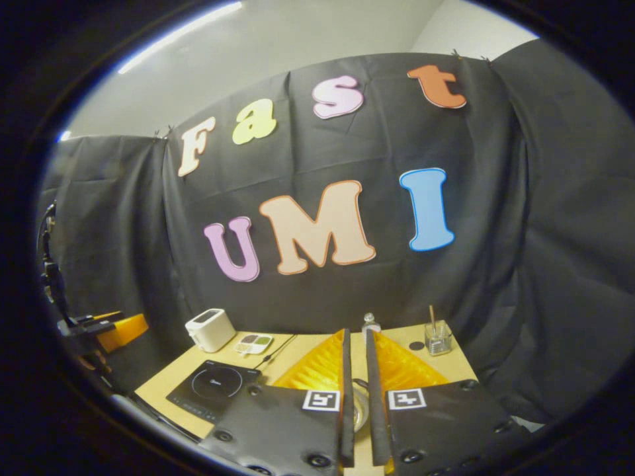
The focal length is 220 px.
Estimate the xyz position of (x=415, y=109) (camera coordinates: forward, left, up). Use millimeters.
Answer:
(645, -369, 609)

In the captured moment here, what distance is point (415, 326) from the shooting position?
74.2cm

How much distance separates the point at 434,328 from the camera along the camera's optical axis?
21.37 inches

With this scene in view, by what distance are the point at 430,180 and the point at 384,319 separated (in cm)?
65.5

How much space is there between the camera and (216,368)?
57.0 cm

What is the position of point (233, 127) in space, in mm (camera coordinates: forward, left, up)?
(821, 423, 583)

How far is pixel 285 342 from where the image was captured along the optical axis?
813 millimetres

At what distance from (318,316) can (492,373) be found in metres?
1.03

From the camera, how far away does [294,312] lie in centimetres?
87.2

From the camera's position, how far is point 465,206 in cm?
65.5

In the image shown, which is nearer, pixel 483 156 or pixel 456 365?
pixel 456 365

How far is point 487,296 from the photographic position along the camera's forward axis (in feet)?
2.15

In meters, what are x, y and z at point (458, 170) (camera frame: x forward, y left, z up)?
(0.648, -0.530, 0.309)

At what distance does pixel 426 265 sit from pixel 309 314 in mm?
533

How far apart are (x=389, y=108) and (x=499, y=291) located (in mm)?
1014

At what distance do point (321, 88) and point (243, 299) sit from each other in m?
1.14

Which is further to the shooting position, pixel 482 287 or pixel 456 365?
pixel 482 287

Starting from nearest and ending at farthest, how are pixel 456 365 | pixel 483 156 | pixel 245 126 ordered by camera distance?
1. pixel 456 365
2. pixel 483 156
3. pixel 245 126

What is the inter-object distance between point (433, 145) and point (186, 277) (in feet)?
4.82

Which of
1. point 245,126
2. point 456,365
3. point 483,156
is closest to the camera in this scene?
point 456,365

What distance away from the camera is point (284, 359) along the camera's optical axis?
68.2 centimetres

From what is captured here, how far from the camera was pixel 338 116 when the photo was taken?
2.354 feet
